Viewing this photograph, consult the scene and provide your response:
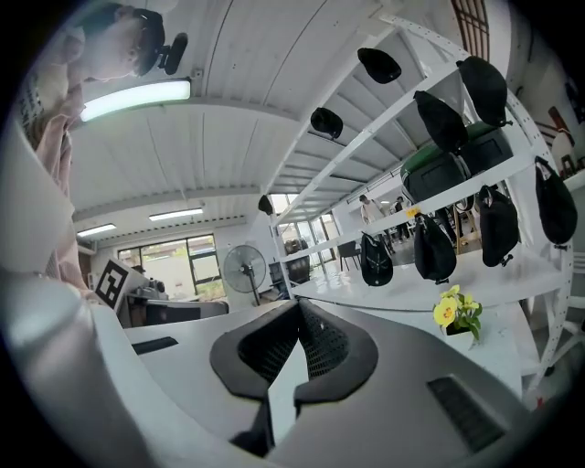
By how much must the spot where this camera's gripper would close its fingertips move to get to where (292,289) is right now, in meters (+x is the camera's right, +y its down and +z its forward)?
(-0.046, 0.596, 1.404)

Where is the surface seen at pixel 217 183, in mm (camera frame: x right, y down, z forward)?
(-1681, -1044, 2588)

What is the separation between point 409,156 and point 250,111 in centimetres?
170.5

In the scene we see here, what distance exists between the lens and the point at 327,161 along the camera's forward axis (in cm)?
139.3

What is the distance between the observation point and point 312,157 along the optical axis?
1.260 meters

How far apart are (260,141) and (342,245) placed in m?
2.441

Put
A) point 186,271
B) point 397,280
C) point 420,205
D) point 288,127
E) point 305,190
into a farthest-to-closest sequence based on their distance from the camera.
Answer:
point 186,271, point 288,127, point 305,190, point 397,280, point 420,205

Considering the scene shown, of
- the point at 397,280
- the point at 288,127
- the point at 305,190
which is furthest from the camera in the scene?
the point at 288,127

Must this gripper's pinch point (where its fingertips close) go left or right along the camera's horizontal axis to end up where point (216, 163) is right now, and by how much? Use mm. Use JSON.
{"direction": "left", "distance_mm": 1406}

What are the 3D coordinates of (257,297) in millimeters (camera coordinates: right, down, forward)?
(-688, 1135, 2232)

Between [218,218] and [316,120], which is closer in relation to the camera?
[316,120]

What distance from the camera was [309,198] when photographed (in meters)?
1.174

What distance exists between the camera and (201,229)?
3.978 metres

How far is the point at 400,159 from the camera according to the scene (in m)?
0.862

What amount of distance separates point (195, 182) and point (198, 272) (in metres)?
2.855

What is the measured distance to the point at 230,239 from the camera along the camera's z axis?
13.987 feet

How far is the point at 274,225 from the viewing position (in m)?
1.574

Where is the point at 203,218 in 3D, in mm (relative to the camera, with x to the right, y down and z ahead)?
(-2922, -430, 3830)

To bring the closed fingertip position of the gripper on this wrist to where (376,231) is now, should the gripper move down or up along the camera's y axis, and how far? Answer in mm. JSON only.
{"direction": "up", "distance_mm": 57}

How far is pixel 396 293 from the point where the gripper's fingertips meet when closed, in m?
0.753

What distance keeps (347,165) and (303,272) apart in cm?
176.2

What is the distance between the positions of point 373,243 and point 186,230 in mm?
4940

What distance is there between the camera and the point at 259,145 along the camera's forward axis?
2052 millimetres

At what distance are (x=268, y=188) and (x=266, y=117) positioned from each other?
3.082 ft

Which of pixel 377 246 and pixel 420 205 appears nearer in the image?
pixel 420 205

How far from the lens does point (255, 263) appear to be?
2.362 metres

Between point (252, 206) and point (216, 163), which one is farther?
point (252, 206)
